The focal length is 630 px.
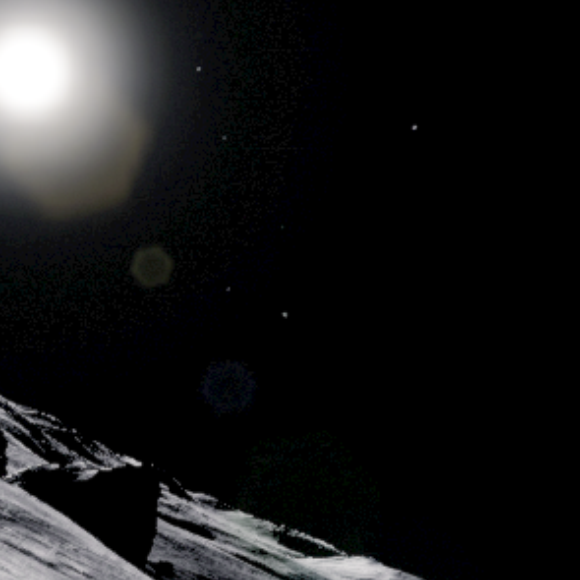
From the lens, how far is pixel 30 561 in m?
19.3

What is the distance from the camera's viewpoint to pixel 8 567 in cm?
1726

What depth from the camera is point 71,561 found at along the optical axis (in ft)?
74.1

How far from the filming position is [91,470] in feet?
152

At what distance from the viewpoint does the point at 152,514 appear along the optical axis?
4433cm
